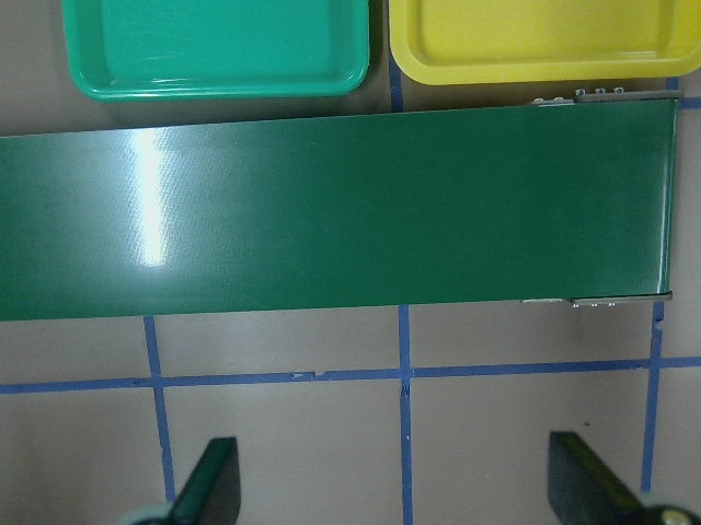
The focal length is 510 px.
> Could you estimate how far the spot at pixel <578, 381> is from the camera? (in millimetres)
490 millimetres
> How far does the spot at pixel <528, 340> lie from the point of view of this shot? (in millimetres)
483 millimetres
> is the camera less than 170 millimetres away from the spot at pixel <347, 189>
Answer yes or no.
No
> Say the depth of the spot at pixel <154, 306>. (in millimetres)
414 millimetres
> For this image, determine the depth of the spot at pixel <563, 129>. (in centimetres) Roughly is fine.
38 centimetres
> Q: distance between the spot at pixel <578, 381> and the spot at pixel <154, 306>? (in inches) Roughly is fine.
16 inches
